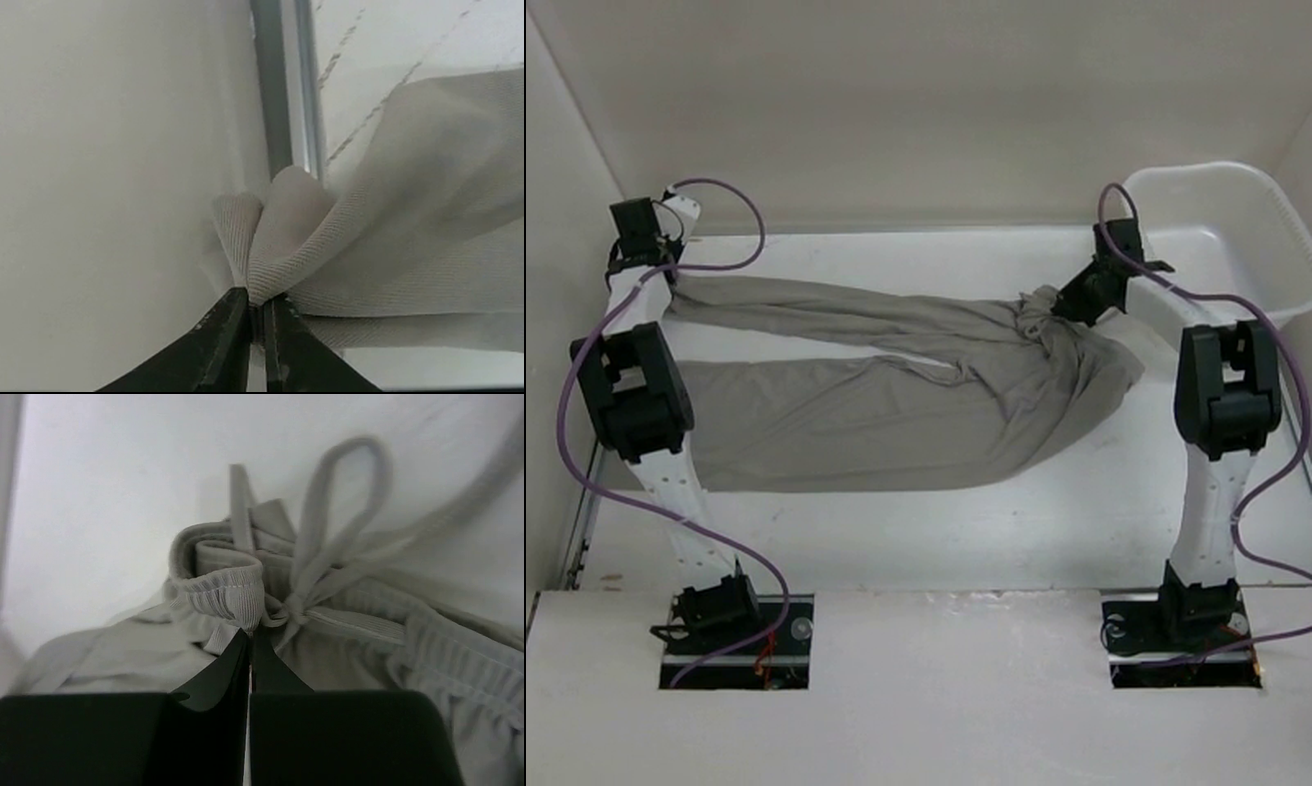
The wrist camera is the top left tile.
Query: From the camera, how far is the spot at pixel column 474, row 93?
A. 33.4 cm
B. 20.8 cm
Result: B
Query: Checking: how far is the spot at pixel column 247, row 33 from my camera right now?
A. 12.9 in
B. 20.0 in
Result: A
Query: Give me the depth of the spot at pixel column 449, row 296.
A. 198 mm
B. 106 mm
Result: A
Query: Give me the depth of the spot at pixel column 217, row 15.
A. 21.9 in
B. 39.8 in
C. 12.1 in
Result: C
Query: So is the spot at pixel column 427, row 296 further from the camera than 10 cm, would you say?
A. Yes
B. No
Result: A
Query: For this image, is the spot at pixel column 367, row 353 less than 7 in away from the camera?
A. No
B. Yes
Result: A
